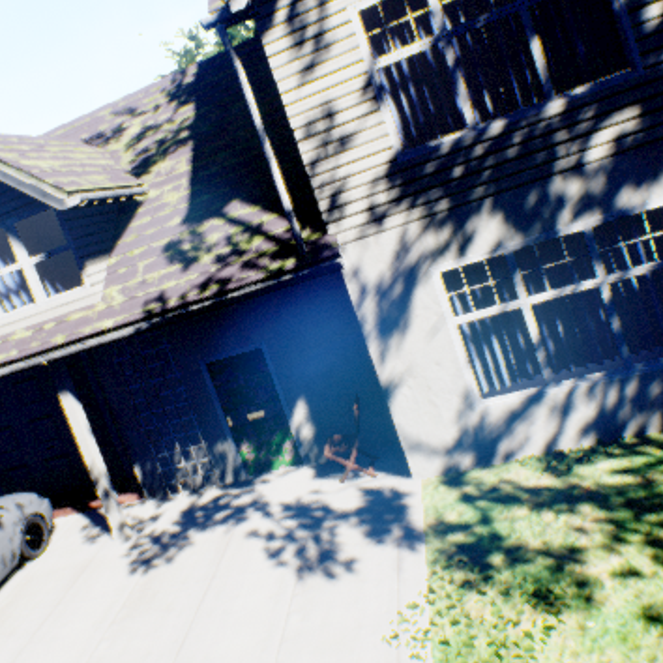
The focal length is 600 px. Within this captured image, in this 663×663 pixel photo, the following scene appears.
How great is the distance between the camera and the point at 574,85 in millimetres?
7650

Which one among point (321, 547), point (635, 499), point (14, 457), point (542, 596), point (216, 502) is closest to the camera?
point (542, 596)

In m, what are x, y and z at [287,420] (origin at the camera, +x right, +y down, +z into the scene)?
(-0.83, 1.47, 10.42)

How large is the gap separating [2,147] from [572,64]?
8.17 meters

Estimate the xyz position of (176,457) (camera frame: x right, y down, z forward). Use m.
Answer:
(-2.86, 2.25, 10.81)

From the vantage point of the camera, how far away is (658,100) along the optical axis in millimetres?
7366

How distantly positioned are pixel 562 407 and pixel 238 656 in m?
5.03

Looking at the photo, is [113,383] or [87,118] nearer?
[113,383]

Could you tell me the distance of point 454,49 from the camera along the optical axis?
7.64m

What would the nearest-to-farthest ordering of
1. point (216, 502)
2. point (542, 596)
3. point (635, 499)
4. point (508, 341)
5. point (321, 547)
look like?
point (542, 596)
point (635, 499)
point (321, 547)
point (508, 341)
point (216, 502)

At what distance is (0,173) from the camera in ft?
26.5

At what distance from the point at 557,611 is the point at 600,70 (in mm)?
6035

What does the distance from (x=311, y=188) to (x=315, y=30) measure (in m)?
2.23

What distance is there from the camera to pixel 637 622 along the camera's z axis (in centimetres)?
576

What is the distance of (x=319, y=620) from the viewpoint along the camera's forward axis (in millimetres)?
6773

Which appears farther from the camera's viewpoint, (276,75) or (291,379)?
(291,379)

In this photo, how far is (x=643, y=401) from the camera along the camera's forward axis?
8.37m

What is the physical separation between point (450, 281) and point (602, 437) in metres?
2.75

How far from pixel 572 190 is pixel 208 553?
6.85m

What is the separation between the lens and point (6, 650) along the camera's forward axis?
7816mm

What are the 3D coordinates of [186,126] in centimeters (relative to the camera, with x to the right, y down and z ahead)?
(-288, -405, 1117)

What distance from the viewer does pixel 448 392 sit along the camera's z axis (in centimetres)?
861
